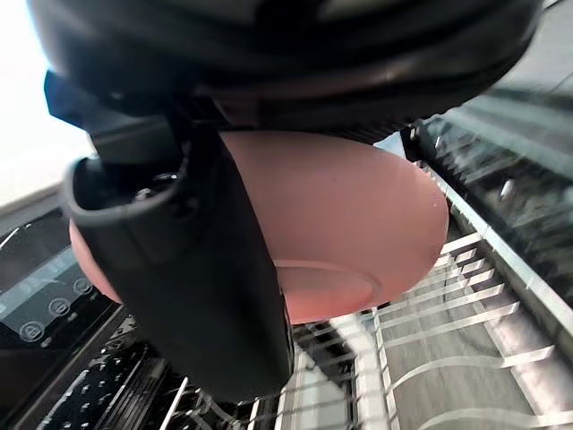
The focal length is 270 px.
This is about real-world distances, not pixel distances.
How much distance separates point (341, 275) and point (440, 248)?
3.8cm

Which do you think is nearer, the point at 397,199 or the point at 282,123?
the point at 282,123

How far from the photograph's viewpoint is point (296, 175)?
0.245 ft

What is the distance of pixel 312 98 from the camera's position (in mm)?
53

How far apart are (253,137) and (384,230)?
2.02 inches

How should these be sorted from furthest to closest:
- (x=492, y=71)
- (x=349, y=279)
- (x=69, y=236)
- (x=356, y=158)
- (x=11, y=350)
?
(x=69, y=236) → (x=11, y=350) → (x=349, y=279) → (x=356, y=158) → (x=492, y=71)

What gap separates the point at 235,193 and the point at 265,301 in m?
0.030

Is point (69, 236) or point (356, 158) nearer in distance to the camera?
point (356, 158)

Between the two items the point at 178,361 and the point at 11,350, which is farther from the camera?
the point at 11,350

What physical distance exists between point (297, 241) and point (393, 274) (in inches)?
1.48

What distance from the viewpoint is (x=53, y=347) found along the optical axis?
0.225 metres

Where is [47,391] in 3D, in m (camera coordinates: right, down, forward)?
(-0.193, 0.136, 0.209)

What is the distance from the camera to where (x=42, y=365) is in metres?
0.213

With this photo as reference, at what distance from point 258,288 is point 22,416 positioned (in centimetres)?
25.7

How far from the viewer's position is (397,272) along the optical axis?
0.096 m

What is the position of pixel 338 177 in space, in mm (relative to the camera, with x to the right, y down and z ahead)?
(14, -13, 79)

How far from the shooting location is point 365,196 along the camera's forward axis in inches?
3.31

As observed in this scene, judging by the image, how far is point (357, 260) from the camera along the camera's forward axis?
90 mm

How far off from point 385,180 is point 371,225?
0.015 meters

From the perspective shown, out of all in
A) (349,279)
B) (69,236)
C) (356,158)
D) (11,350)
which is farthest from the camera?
(69,236)

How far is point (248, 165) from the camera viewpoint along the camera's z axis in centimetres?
7.0

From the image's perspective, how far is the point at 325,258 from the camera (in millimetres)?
90

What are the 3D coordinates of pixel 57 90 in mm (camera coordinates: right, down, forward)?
(-40, -23, 46)
